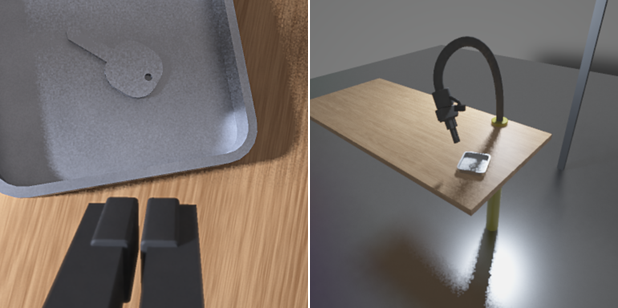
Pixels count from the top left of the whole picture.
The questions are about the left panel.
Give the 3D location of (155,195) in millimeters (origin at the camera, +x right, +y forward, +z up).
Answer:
(1, 227, -21)

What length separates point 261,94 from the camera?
243 mm

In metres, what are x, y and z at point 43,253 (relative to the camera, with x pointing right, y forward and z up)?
(-0.053, 0.214, -0.048)

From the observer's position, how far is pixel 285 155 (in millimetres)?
242

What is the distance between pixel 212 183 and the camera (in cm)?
23.3

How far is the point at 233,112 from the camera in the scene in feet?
0.78

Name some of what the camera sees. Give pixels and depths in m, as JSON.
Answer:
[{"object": "key", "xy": [124, 63], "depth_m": 0.225}, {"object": "tray", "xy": [65, 87], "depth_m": 0.222}]

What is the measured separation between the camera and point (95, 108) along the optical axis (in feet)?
0.73

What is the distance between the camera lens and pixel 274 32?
0.25 metres

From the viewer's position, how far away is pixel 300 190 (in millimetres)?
241

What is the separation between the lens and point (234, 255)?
23.0 centimetres
